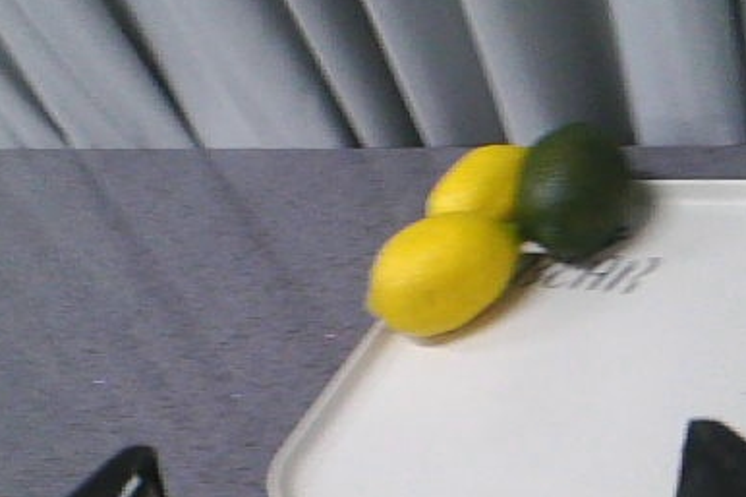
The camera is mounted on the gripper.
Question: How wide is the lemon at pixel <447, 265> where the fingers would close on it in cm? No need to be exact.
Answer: 8

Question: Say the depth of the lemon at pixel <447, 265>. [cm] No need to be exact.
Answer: 51

